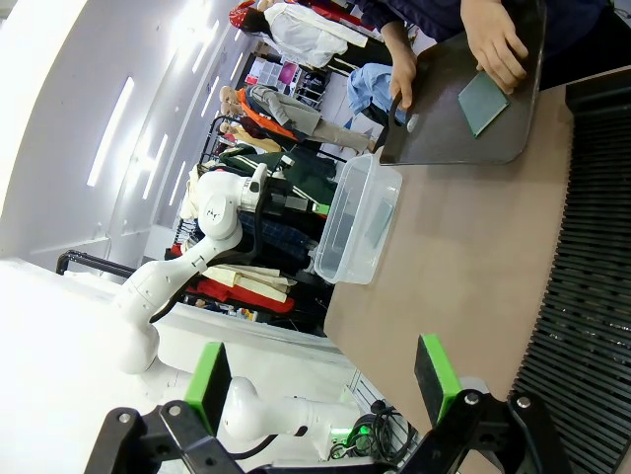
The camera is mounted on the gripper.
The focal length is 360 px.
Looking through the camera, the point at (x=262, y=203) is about eighty-five centimetres away.
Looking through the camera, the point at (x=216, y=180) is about eighty-three centimetres away.
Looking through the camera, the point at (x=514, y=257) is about forty-five centimetres away.
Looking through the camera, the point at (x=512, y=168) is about fifty centimetres away.
